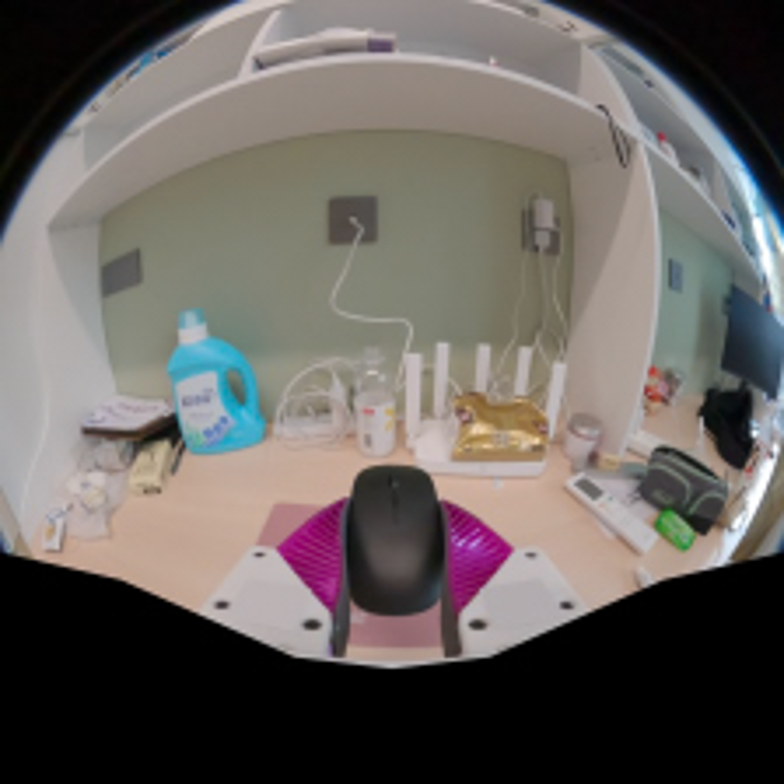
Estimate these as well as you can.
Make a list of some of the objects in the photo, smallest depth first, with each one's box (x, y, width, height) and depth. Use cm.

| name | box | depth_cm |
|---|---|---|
| pink mouse pad | [256, 504, 185, 144] | 24.1 |
| white remote control | [567, 472, 91, 81] | 34.7 |
| gold foil package | [452, 392, 98, 70] | 44.3 |
| glass jar | [564, 413, 38, 59] | 46.3 |
| clear plastic bottle | [354, 346, 42, 112] | 48.2 |
| blue detergent bottle | [168, 308, 98, 147] | 49.9 |
| white wifi router | [406, 343, 161, 137] | 51.1 |

